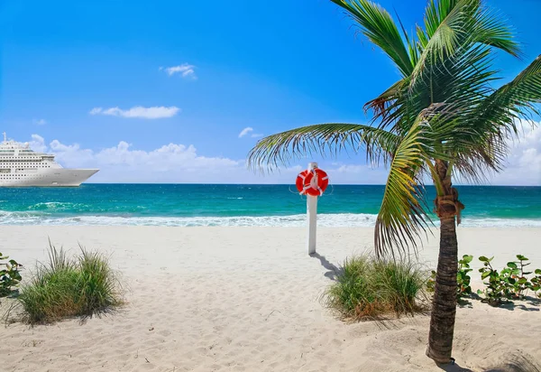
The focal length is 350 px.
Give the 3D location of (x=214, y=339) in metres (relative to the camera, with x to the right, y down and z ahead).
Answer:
(-0.53, 1.43, 3.29)

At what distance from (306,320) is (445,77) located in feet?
8.65

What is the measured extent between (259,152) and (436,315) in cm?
187

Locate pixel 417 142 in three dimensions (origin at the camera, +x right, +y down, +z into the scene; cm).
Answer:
(82, -24, 197)

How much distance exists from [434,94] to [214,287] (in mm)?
3662

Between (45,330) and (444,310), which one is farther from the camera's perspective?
(45,330)

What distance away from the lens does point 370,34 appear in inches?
113

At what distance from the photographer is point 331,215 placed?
18219mm

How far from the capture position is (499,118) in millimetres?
2250

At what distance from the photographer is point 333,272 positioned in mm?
5559

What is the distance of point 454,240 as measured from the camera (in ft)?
8.11

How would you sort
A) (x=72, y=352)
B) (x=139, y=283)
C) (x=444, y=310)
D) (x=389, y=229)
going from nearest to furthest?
(x=389, y=229)
(x=444, y=310)
(x=72, y=352)
(x=139, y=283)

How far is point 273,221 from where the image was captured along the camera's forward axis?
15375 mm

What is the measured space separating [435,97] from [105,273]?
3838mm

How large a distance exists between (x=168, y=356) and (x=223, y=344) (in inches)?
19.2

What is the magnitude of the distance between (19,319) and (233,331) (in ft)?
7.07

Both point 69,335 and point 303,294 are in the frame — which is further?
point 303,294

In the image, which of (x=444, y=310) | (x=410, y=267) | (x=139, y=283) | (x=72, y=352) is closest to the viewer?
(x=444, y=310)

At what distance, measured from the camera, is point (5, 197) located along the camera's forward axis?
37.1m

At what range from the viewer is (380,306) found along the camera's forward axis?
11.9 ft

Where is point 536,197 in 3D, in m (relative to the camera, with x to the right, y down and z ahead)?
(29.39, 1.25, 39.03)

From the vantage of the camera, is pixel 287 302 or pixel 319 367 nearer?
pixel 319 367

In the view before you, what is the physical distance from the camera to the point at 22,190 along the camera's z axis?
50.3 metres
